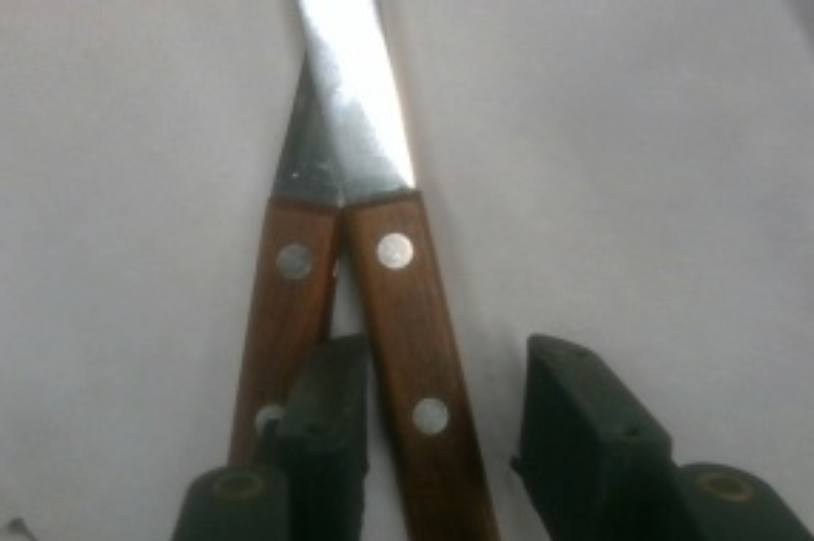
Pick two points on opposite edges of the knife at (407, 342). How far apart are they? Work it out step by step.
Real size ~ 1.3 cm
Opposite edges: (373, 350), (451, 333)
Apparent size = sqrt((451 - 373)**2 + (350 - 333)**2) = 80 px
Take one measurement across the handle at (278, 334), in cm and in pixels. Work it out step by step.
Real size ~ 1.2 cm
Opposite edges: (249, 330), (319, 340)
Apparent size = sqrt((319 - 249)**2 + (340 - 330)**2) = 71 px
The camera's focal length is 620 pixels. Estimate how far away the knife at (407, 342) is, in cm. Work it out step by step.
Distance = focal length * real size / apparent size = 620 * 1.3 / 80 = 10.1 cm
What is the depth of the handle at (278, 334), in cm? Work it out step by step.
Distance = focal length * real size / apparent size = 620 * 1.2 / 71 = 10.5 cm
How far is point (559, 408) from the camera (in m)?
0.08
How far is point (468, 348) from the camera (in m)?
0.11
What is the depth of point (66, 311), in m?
0.11
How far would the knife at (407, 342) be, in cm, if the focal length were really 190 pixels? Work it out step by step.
Distance = focal length * real size / apparent size = 190 * 1.3 / 80 = 3.1 cm
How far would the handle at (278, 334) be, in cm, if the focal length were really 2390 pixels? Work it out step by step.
Distance = focal length * real size / apparent size = 2390 * 1.2 / 71 = 40.4 cm
